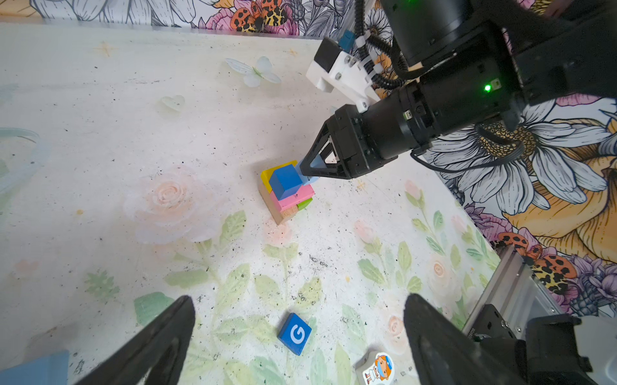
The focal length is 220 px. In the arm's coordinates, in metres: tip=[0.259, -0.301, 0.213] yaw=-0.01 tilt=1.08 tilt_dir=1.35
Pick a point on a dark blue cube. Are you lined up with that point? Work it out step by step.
Dark blue cube: pixel (285, 181)
Spot straight below the gripper: (235, 326)
Offset right in the picture ≈ 0.029 m
Offset up in the picture ≈ 0.146 m
Picture right, in the arm's axes = (cos(yaw), sin(yaw)) = (cos(-0.01), sin(-0.01)) = (1.000, -0.010)
Picture up, in the arm's axes = (-sin(yaw), cos(yaw)) = (0.010, 1.000)
Move = offset right × picture right + offset up × picture up = 0.029 × (1.000, -0.010) + 0.146 × (0.010, 1.000) = (0.030, 0.146) m
New position = tip + move = (0.259, -0.301) + (0.030, 0.146) = (0.289, -0.155) m
Length of the move = √(0.030² + 0.146²) = 0.149 m
Lined up (within 0.02 m)? 0.149 ≥ 0.02, so no
